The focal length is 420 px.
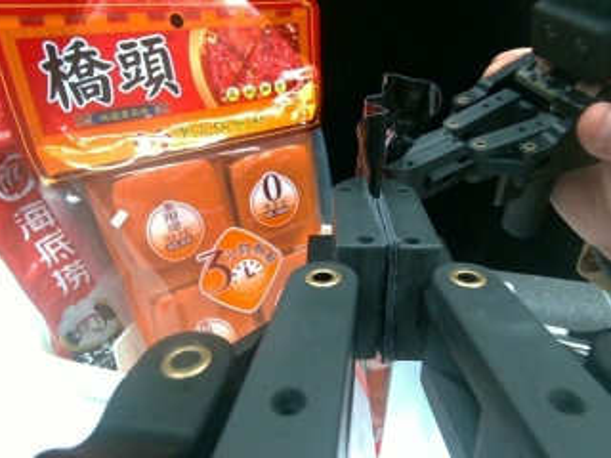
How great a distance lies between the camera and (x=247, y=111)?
0.883 ft

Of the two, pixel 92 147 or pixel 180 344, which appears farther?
pixel 92 147

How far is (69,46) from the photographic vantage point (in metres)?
0.212

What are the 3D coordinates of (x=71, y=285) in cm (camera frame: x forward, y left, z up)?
(26.2, 14.0, -3.4)

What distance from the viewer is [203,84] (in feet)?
0.832

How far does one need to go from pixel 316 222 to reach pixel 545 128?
0.166 m

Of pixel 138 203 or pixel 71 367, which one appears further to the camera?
pixel 71 367

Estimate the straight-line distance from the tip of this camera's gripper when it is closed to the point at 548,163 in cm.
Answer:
13.5

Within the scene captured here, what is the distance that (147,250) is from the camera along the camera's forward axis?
250 millimetres

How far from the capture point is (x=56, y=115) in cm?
21.8

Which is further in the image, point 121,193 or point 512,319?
point 121,193

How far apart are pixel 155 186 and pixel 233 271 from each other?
0.244 feet

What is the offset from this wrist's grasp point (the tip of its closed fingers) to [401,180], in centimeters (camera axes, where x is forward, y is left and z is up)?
(8.1, -3.0, 1.8)

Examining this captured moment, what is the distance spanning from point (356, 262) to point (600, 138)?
0.533 ft

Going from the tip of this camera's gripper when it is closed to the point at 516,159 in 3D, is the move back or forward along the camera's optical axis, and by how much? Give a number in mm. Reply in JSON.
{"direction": "forward", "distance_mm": 82}

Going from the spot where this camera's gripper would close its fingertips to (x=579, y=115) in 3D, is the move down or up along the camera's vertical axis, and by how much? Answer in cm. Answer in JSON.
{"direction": "up", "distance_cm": 5.1}

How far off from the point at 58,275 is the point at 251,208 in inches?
4.66

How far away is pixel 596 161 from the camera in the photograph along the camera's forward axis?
20.7 cm

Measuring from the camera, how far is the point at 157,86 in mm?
240

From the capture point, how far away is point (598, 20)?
17.5 cm

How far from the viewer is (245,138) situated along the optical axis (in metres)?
0.270

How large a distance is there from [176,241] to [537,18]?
23.5 cm

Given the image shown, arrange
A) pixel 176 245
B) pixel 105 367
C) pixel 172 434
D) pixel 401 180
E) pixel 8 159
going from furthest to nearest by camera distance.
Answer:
pixel 105 367
pixel 176 245
pixel 8 159
pixel 401 180
pixel 172 434

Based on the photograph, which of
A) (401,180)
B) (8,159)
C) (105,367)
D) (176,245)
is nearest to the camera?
(401,180)

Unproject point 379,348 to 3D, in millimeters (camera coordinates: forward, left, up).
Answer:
(94, -17, -27)

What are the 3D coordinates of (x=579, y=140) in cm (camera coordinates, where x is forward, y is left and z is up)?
(19.0, -13.3, 4.3)

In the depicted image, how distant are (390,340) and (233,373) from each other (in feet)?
0.139
